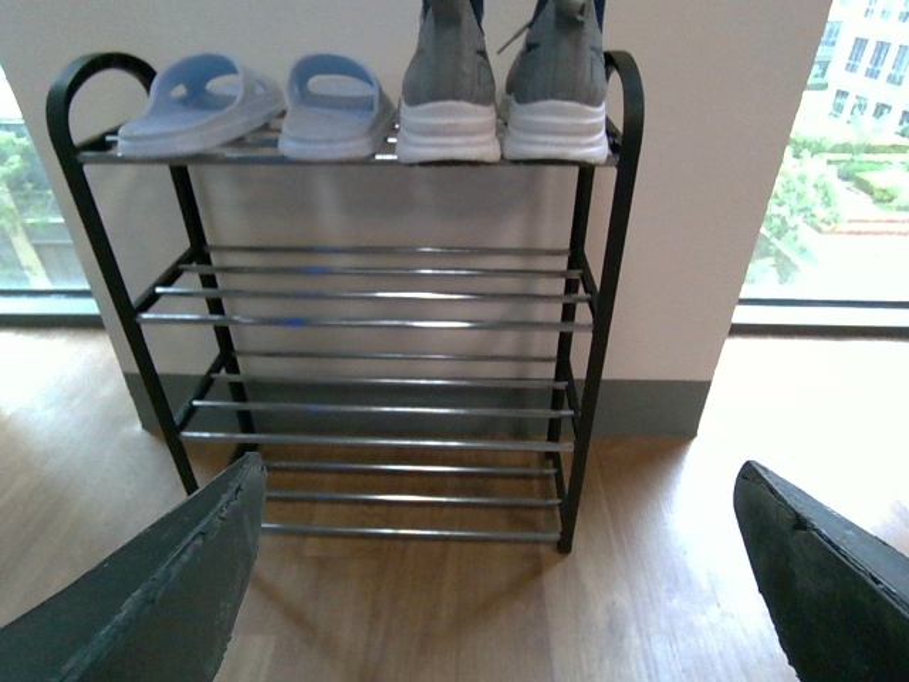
estimated width of the white sole at (441, 131) = 0.045m.
direct distance the rack at (500, 476)–the white slipper at (222, 112) = 0.644m.
far object the white slipper at (222, 112) vs the rack at (500, 476) = The rack.
